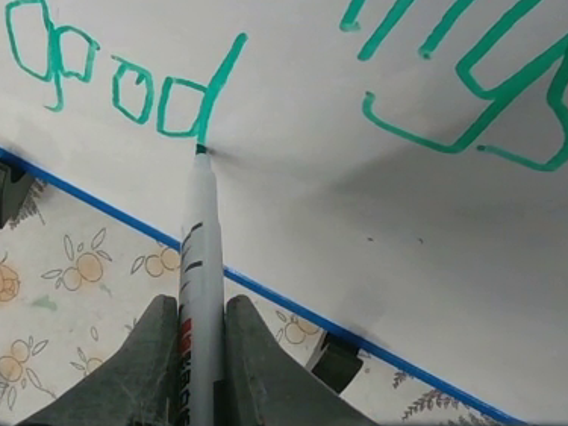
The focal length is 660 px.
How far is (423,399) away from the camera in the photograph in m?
0.25

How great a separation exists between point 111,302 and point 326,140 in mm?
144

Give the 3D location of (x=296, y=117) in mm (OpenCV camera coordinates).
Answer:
(2, -24, 165)

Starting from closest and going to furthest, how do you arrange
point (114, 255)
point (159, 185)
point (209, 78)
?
point (209, 78)
point (159, 185)
point (114, 255)

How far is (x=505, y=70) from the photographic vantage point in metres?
0.13

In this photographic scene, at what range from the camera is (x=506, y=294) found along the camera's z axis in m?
0.18

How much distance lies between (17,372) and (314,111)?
0.643ft

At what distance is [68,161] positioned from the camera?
0.23 metres

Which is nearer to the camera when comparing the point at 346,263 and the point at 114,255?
the point at 346,263

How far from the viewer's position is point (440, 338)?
0.21 meters

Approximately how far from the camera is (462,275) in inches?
7.20

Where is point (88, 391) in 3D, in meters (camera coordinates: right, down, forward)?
(-0.027, 0.025, 0.088)

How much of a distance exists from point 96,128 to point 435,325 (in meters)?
0.12

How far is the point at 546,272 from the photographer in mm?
169

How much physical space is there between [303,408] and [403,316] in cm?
13.0

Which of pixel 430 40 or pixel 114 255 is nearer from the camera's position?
pixel 430 40

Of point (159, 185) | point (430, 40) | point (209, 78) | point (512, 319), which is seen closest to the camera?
point (430, 40)

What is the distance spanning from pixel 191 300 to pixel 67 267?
153 millimetres

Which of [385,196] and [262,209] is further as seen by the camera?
[262,209]

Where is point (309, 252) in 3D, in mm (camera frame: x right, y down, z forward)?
(7, 12, 206)

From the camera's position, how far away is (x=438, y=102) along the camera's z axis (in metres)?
0.14

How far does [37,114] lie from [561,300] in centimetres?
16.8

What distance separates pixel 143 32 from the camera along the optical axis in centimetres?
16.5
